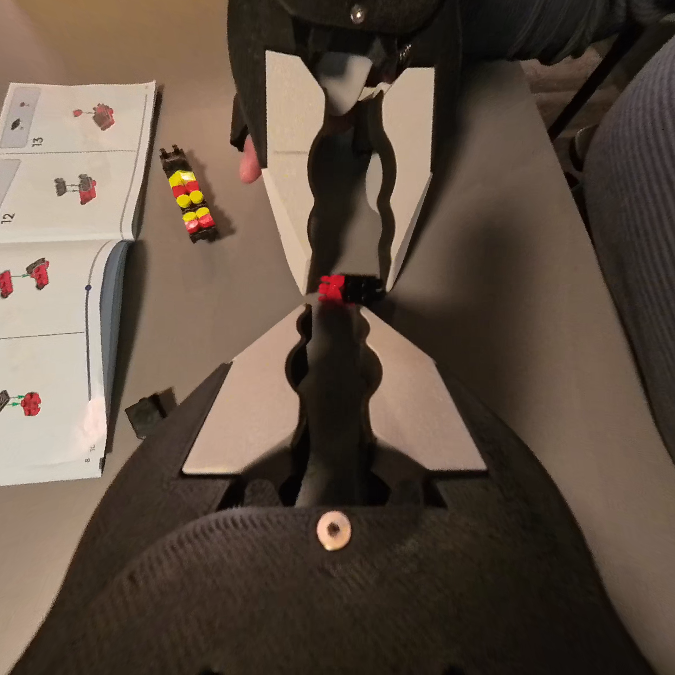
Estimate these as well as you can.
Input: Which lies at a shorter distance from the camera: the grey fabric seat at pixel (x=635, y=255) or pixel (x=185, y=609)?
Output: Pixel (x=185, y=609).
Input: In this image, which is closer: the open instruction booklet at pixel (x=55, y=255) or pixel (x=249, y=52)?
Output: Pixel (x=249, y=52).
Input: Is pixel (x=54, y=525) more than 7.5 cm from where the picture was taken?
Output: Yep.
